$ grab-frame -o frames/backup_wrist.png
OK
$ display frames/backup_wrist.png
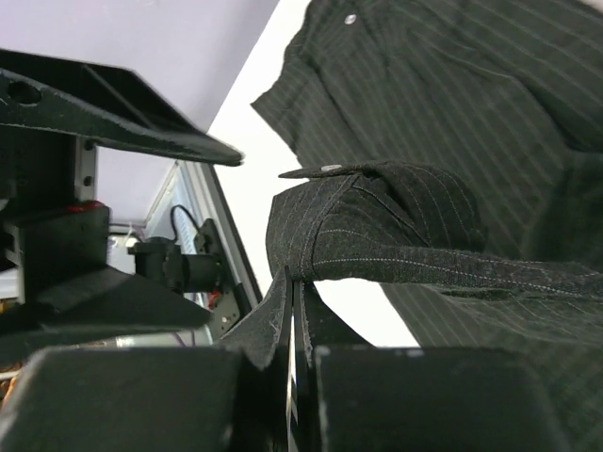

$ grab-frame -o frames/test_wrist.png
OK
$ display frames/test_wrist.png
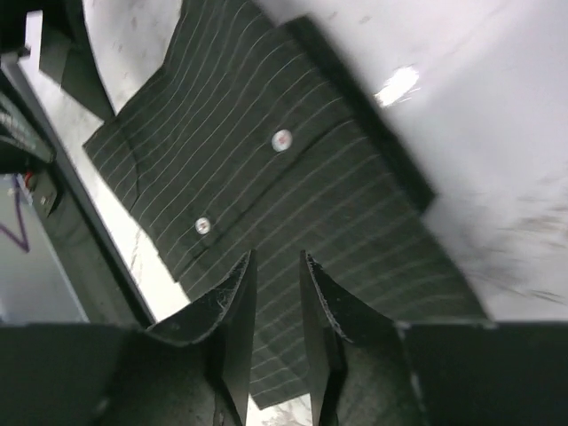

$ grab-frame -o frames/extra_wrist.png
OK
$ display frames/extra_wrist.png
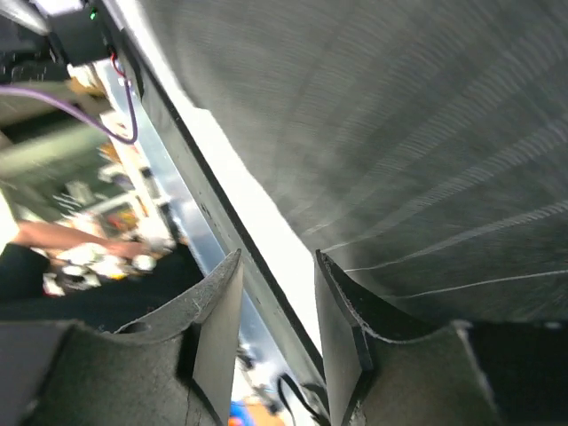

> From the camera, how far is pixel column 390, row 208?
5 inches
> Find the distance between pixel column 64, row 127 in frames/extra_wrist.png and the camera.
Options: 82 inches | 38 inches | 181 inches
181 inches
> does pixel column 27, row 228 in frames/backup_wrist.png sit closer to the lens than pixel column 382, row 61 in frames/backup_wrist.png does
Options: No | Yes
Yes
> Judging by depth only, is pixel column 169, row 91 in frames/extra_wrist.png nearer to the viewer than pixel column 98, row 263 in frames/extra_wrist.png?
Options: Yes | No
Yes
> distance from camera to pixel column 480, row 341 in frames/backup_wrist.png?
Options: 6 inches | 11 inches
11 inches
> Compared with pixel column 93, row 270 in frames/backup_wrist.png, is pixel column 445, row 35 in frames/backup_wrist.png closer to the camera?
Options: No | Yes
No
